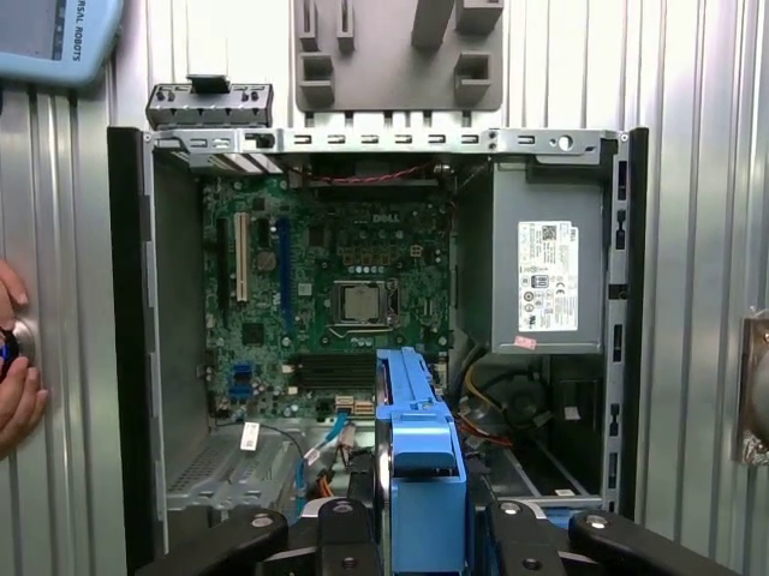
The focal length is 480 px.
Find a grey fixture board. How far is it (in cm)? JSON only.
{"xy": [369, 54], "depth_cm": 46.6}
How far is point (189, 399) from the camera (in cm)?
43.0
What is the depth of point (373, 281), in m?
0.469
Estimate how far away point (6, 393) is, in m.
0.455
